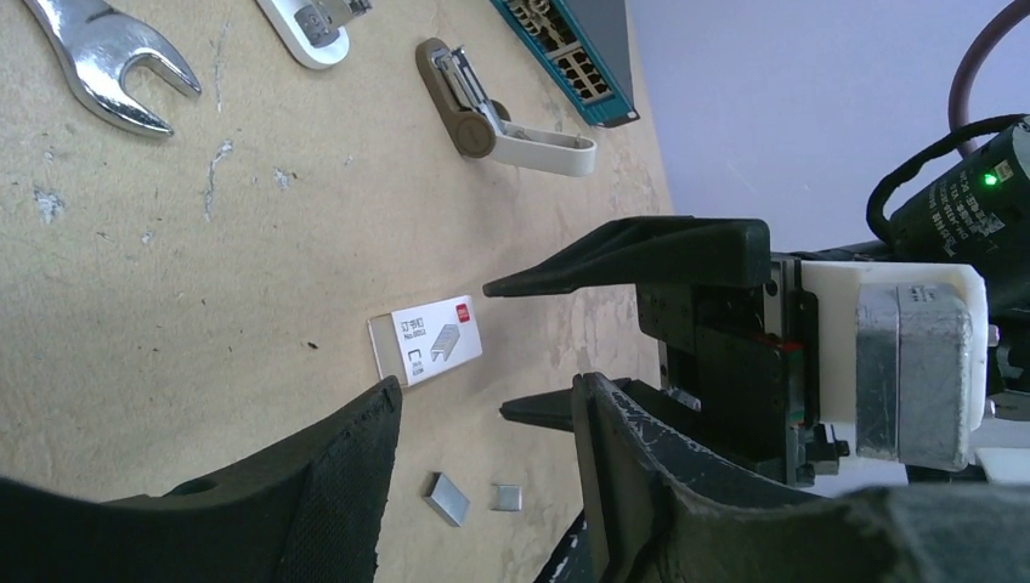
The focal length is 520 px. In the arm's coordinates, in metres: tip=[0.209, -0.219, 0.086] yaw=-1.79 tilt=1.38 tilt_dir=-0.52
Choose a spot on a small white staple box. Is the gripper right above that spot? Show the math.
Small white staple box: at (423, 334)
Going straight down, the gripper lands at: (313, 410)
Error right in the picture: about 0.036 m
Error up in the picture: about 0.036 m
Picture right, in the arm's axes = (cos(yaw), sin(yaw)) = (cos(-1.79), sin(-1.79)) = (-0.217, -0.976)
Picture up, in the arm's axes = (-sin(yaw), cos(yaw)) = (0.976, -0.217)
Move = error right * picture right + error up * picture up = 0.036 * (-0.217, -0.976) + 0.036 * (0.976, -0.217) = (0.027, -0.043) m
Goal = tip + move = (0.209, -0.219) + (0.027, -0.043) = (0.236, -0.262) m
Distance to move = sqrt(0.027^2 + (-0.043)^2) = 0.051 m
Lined up (within 0.02 m)? 0.051 >= 0.02, so no
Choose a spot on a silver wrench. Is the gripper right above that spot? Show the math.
Silver wrench: at (105, 43)
Going straight down, the gripper lands at: (313, 410)
Error right in the picture: about -0.093 m
Error up in the picture: about 0.085 m
Picture right, in the arm's axes = (cos(yaw), sin(yaw)) = (cos(-1.79), sin(-1.79)) = (-0.217, -0.976)
Picture up, in the arm's axes = (-sin(yaw), cos(yaw)) = (0.976, -0.217)
Move = error right * picture right + error up * picture up = -0.093 * (-0.217, -0.976) + 0.085 * (0.976, -0.217) = (0.103, 0.072) m
Goal = tip + move = (0.209, -0.219) + (0.103, 0.072) = (0.312, -0.147) m
Distance to move = sqrt(0.103^2 + 0.072^2) = 0.126 m
Lined up (within 0.02 m)? 0.126 >= 0.02, so no
